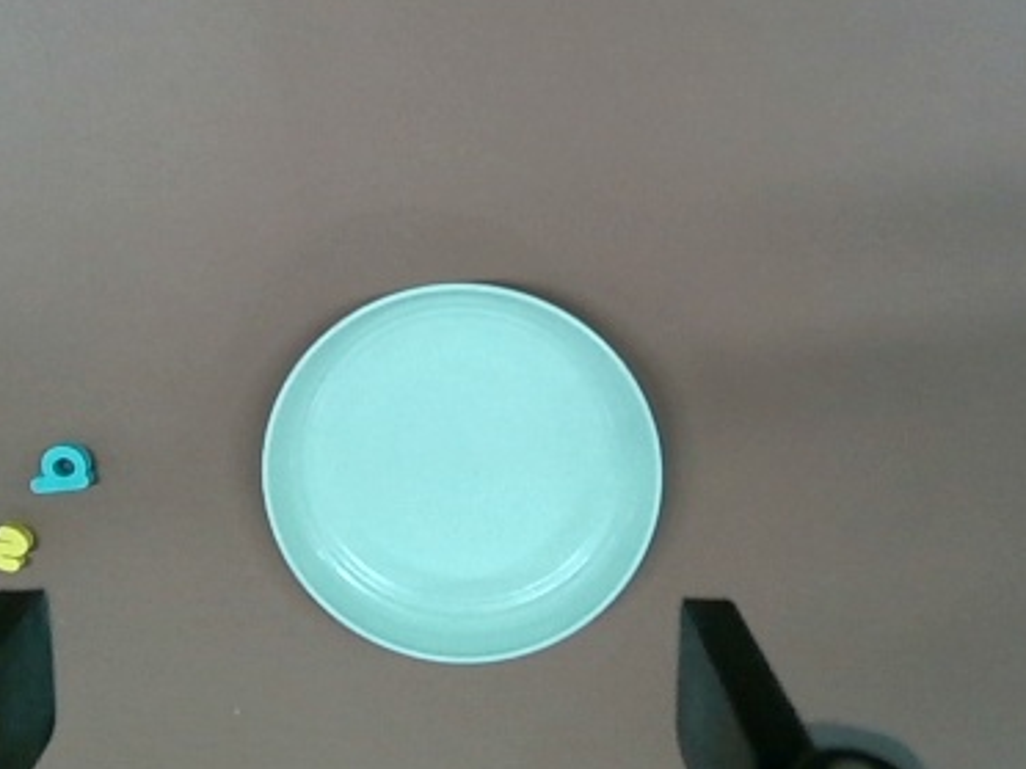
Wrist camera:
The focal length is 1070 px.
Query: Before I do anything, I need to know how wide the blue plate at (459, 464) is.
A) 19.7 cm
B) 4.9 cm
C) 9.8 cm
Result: A
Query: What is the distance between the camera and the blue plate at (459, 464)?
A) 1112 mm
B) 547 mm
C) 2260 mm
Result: B
